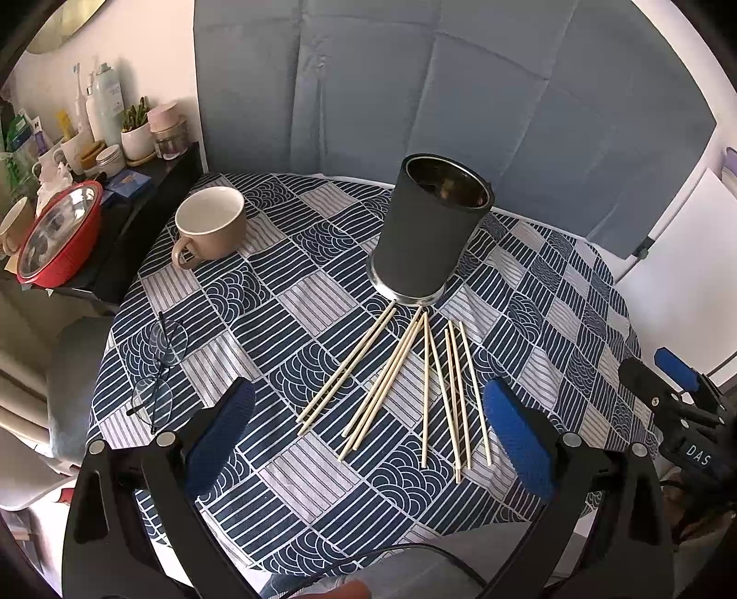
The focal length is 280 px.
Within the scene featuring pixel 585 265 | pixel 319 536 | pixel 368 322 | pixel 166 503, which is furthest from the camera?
pixel 585 265

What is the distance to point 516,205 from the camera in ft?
1.75

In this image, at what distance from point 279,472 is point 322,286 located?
0.23 metres

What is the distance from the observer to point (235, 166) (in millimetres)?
464

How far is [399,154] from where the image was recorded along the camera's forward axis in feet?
1.50

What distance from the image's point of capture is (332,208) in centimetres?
45.7

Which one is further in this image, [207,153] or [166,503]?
[207,153]

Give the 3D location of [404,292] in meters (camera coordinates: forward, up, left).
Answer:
(0.366, 0.011, -0.048)

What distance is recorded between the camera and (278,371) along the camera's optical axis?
293mm

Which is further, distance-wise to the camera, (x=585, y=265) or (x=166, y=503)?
(x=585, y=265)

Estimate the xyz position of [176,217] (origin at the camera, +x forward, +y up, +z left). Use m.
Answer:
(0.298, 0.110, 0.251)

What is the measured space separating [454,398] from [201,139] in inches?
23.74

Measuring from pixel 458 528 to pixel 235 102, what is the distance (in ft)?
2.24

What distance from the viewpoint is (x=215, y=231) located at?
29.9 centimetres

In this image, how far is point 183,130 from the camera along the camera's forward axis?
355mm

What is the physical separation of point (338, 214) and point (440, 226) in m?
0.23

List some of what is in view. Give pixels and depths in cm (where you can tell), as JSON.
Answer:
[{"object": "chopsticks", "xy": [426, 384], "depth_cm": 31.2}, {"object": "mug", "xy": [210, 229]}, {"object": "glasses", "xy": [160, 367]}, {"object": "holder", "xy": [430, 239], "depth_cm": 28.6}]

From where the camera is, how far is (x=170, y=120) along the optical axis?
31.9 centimetres
